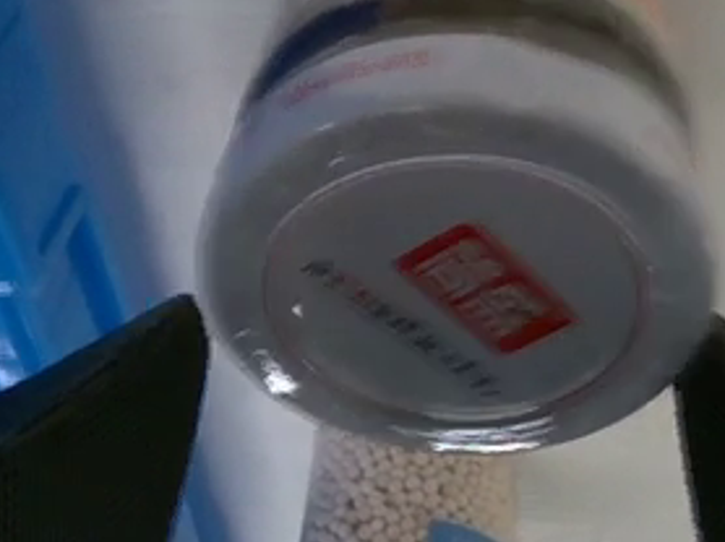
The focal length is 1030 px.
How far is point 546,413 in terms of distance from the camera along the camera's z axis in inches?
5.23

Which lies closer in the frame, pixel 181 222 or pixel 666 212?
pixel 666 212

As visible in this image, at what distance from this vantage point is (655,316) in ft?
0.389

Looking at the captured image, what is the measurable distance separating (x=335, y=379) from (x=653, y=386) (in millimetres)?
40

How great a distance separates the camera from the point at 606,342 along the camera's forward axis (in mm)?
123

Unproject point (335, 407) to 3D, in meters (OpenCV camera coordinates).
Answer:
(-0.003, 0.018, 0.136)

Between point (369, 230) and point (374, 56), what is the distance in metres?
0.019

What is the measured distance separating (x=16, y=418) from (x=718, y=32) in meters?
0.152

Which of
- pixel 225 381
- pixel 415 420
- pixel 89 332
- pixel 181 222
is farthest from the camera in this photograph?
pixel 225 381

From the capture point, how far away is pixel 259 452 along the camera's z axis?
1.023 ft

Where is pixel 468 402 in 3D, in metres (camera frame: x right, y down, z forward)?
(0.014, 0.017, 0.133)

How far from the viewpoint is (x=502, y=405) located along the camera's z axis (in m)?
0.133

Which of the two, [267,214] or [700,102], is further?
[700,102]

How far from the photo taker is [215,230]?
11.8 cm

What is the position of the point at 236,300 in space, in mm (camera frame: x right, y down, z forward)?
(-15, 3, 124)

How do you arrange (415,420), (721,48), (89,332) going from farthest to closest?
(89,332)
(721,48)
(415,420)

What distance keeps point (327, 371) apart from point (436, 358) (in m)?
0.014

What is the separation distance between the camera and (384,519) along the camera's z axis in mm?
261

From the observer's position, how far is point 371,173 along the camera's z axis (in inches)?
4.25

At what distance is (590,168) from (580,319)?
23mm

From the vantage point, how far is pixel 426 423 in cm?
13.7

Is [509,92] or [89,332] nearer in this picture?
[509,92]

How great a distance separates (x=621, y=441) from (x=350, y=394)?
0.182 meters
